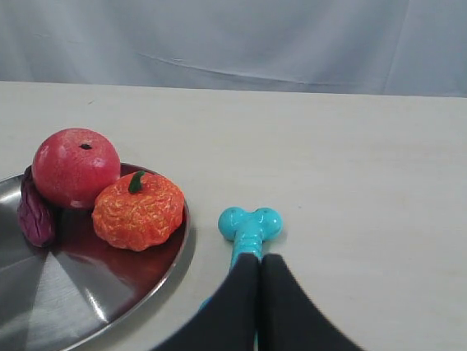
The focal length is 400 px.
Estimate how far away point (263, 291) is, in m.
0.10
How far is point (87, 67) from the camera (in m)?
1.03
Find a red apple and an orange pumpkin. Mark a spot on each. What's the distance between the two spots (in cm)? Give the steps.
Red apple: at (76, 162), depth ≈ 38.6 cm
Orange pumpkin: at (137, 213), depth ≈ 35.4 cm
Gap across the image ≈ 8.0 cm
Depth gap = 38.6 − 35.4 = 3.2 cm
Total distance = √(gap across the image² + depth gap²) = √(8.0² + 3.2²) = 8.6 cm
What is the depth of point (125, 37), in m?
0.99
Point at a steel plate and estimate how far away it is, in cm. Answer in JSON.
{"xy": [57, 296], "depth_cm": 34.1}
